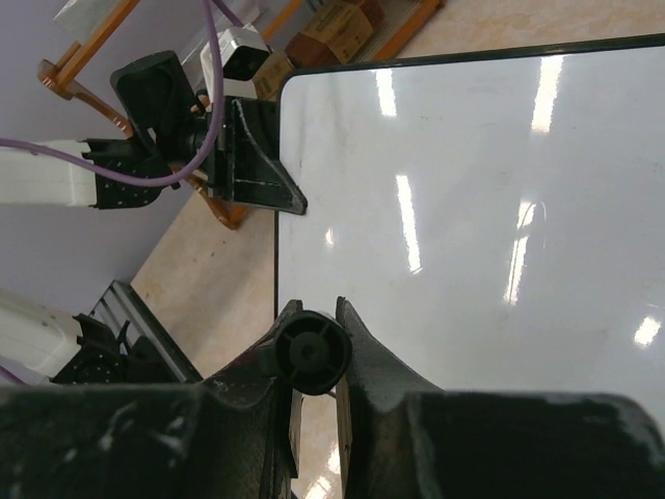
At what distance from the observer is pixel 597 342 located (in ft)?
0.757

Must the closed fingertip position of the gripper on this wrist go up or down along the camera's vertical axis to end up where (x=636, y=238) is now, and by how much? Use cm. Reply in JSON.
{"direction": "up", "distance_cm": 2.8}

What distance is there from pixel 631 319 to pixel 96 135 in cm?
79.2

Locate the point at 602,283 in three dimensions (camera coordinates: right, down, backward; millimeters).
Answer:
(150, 17, -224)

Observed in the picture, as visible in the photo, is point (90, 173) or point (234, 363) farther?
point (90, 173)

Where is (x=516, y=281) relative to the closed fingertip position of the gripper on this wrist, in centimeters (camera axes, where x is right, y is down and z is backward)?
(12.0, -0.2, -10.6)

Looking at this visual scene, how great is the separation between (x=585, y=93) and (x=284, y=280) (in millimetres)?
287

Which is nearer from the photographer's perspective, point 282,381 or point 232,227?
point 282,381

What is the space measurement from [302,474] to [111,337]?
1.017ft

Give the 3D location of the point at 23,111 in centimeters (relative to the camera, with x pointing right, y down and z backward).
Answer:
(-48.4, -22.1, -63.1)

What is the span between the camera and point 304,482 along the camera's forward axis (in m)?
0.406

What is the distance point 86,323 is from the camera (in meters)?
0.509

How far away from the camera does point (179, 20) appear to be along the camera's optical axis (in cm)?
72.1

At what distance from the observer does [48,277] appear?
29.07 inches

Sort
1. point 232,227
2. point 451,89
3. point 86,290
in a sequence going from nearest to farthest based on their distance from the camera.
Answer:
1. point 451,89
2. point 232,227
3. point 86,290

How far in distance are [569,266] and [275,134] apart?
273 mm

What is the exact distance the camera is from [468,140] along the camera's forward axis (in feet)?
0.846

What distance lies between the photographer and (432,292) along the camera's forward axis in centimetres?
29.7

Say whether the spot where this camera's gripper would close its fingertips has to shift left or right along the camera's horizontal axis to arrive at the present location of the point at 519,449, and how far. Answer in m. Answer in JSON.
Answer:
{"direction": "right", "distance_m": 0.018}

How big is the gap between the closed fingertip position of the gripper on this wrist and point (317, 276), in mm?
224

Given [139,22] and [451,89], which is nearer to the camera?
[451,89]

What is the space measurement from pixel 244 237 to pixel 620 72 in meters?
0.529

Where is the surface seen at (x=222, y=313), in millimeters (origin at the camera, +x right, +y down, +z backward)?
(-159, 88, -591)

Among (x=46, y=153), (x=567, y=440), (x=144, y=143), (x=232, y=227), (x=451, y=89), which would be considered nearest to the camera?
(x=567, y=440)

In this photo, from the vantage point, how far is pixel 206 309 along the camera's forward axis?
2.025 feet

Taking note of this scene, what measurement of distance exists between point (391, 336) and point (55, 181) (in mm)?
343

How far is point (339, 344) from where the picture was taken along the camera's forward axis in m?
0.089
